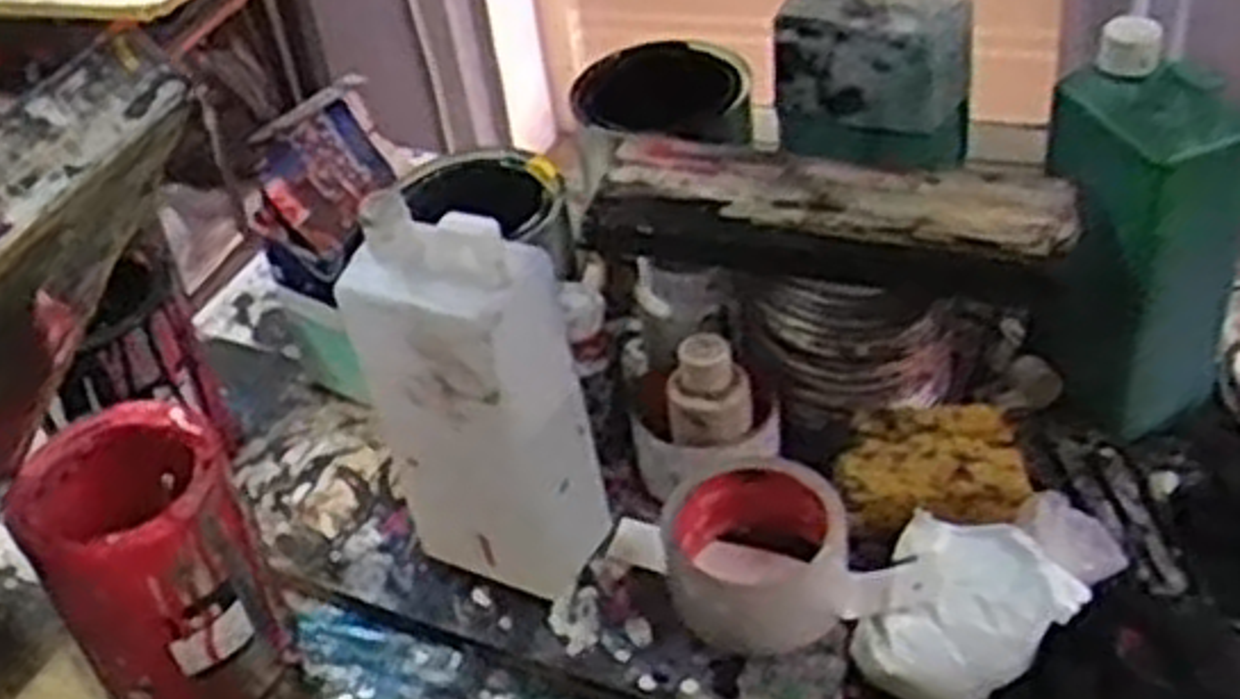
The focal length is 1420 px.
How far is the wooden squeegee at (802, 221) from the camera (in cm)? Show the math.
Edges: (597, 186), (1075, 244)
Real span ≈ 25.6 cm
Span in the image = sqrt((1075 - 597)^2 + (244 - 186)^2) = 482 px
Distance = focal length * real span / span in the image = 1420 * 25.6 / 482 = 75.4 cm
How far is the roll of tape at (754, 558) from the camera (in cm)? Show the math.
Edges: (754, 461), (754, 658)
Real span ≈ 10.1 cm
Span in the image = 658 - 461 = 197 px
Distance = focal length * real span / span in the image = 1420 * 10.1 / 197 = 72.8 cm
